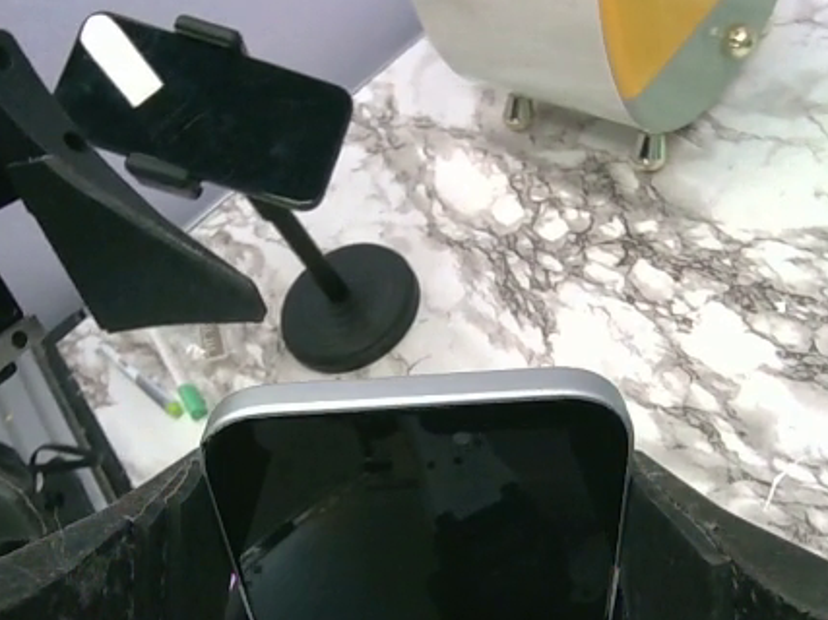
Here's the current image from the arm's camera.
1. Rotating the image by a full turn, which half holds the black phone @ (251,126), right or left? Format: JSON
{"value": "left"}
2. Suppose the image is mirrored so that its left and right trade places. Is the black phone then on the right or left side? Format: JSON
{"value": "right"}
